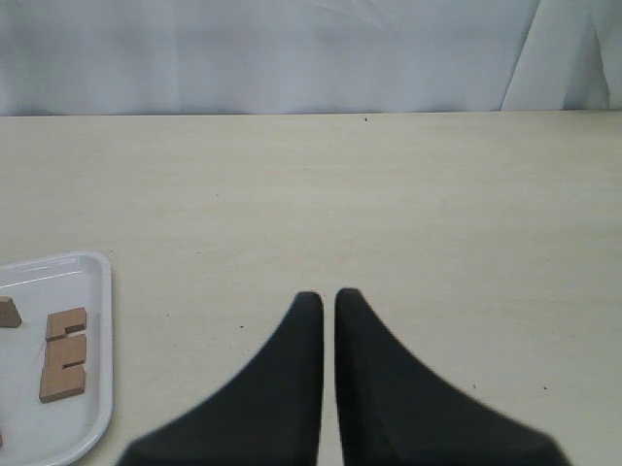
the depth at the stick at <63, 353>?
33.0cm.
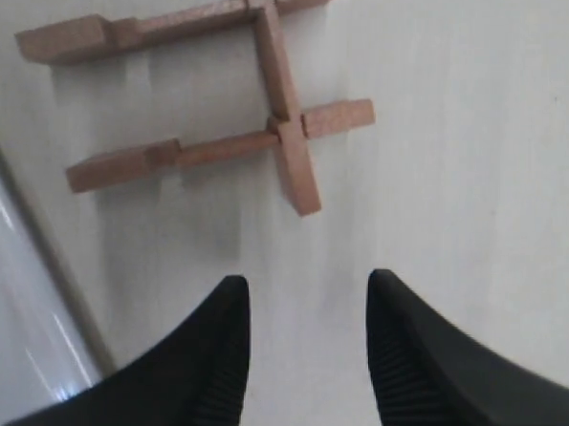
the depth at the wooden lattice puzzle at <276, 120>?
12.9cm.
